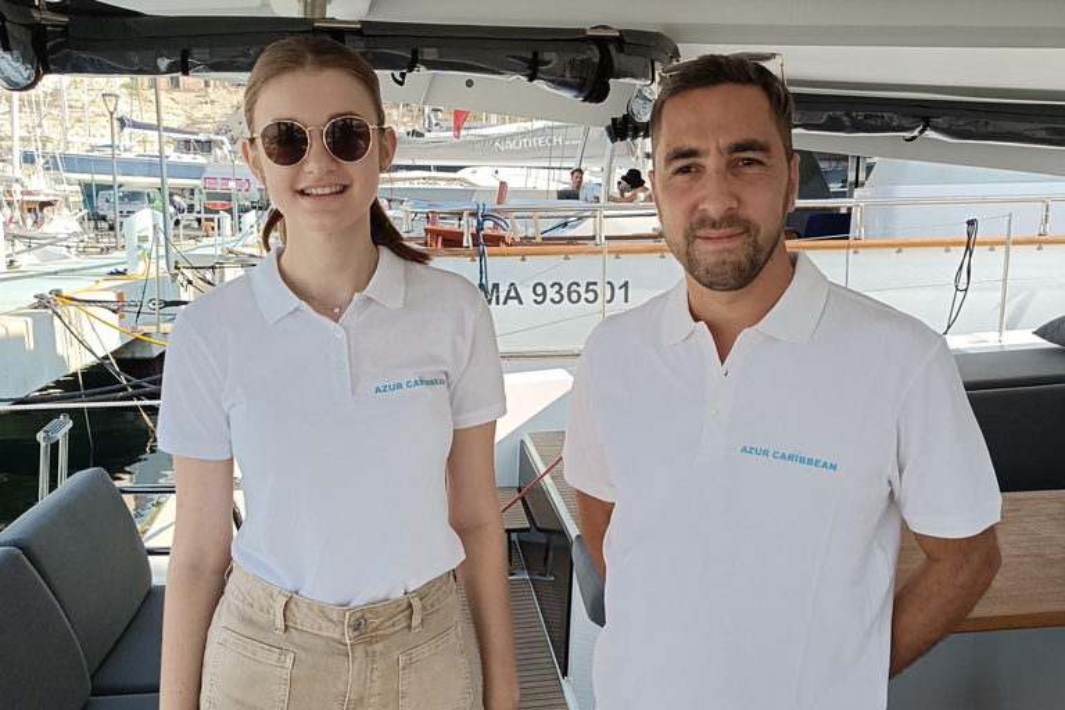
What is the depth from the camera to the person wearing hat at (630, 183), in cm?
715.8
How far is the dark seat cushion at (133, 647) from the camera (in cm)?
265.0
